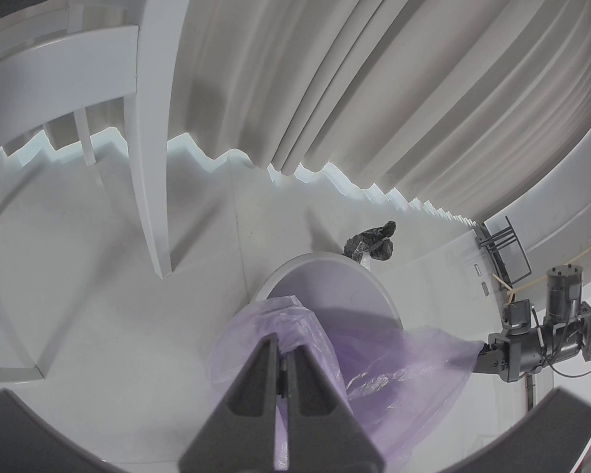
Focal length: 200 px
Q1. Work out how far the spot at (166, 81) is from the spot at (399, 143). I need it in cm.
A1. I get 74.6 cm.

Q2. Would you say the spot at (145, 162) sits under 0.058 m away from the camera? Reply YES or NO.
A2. NO

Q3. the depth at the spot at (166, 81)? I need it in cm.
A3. About 8.9 cm from the camera.

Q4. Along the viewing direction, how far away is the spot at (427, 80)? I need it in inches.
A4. Looks like 18.4 in.

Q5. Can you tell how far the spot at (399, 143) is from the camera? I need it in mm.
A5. Approximately 638 mm.

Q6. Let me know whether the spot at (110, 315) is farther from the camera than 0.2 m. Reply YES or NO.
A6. YES

